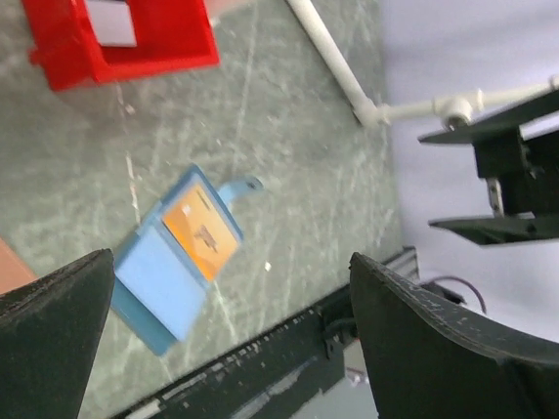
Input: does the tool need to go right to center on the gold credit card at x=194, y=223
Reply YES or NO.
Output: NO
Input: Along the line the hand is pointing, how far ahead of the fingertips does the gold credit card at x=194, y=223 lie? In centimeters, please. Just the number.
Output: 16.7
